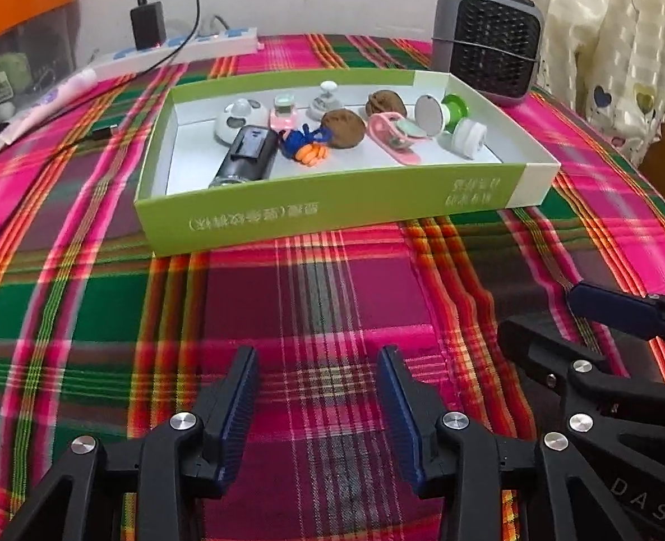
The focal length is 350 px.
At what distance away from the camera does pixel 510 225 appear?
0.187 metres

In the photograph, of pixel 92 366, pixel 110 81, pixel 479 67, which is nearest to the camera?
pixel 92 366

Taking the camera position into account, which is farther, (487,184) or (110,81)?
(110,81)

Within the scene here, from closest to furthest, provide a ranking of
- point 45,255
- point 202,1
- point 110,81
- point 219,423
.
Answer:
point 219,423, point 45,255, point 110,81, point 202,1

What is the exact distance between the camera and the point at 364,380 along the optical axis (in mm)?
125

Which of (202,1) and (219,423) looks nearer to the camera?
(219,423)

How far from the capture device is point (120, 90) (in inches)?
12.09

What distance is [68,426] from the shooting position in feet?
0.322

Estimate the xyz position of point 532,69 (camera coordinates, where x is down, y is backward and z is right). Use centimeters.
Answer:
(-20.7, -27.0, 21.1)

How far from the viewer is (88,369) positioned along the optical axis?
0.378 feet

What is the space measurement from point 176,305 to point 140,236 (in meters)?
0.053

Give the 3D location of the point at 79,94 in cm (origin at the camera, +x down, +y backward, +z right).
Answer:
(-21.5, -29.6, -30.7)

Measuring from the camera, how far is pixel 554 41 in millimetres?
499

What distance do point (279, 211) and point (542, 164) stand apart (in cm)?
15.6

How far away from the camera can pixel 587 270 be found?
170 millimetres

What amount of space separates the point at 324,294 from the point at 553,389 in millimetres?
100

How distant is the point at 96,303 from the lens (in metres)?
0.136

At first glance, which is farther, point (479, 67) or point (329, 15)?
point (329, 15)

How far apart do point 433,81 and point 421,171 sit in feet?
0.558

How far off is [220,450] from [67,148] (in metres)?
0.297

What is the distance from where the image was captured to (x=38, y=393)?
103 millimetres

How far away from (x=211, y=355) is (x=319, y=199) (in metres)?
0.082

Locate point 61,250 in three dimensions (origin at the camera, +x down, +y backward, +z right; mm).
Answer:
(-11, -154, -156)
